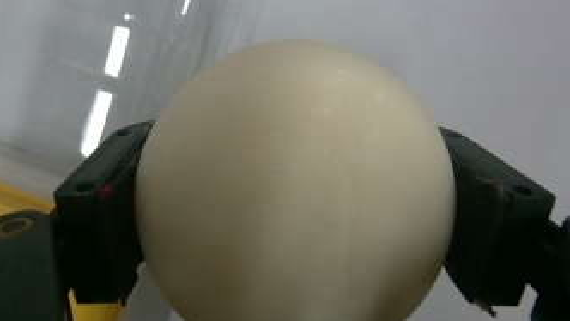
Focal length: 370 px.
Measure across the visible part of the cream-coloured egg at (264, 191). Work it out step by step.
Actual size ~ 6.3 cm
Endpoints: (138, 191), (454, 191)
Size in pixels = 454 - 138 = 316 px
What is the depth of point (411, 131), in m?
0.07
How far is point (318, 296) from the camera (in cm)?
6.7
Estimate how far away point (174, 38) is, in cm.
13.8
